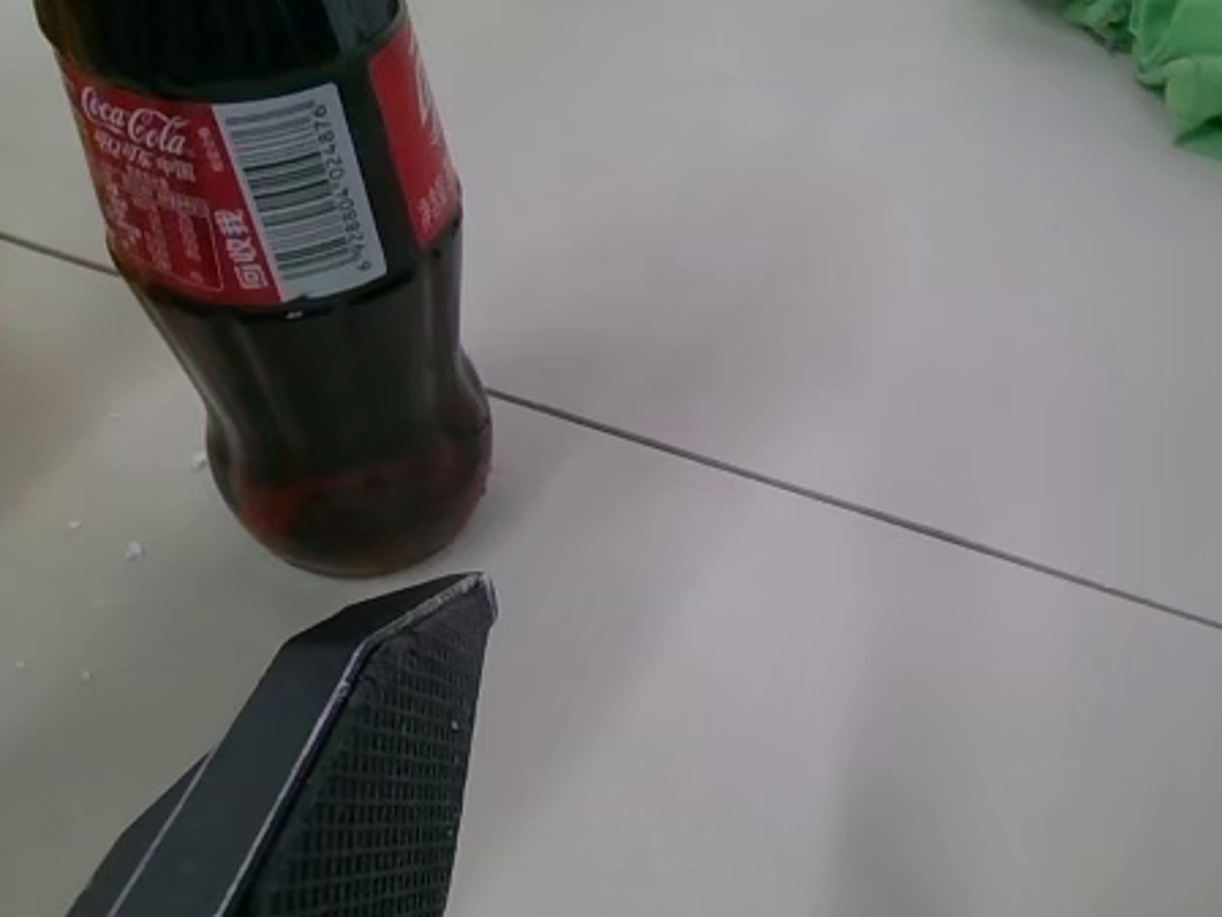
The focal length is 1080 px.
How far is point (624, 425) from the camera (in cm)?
26.9
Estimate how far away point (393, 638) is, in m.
0.080
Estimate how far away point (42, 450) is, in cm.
24.8
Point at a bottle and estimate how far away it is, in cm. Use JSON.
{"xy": [227, 28], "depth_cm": 14.2}
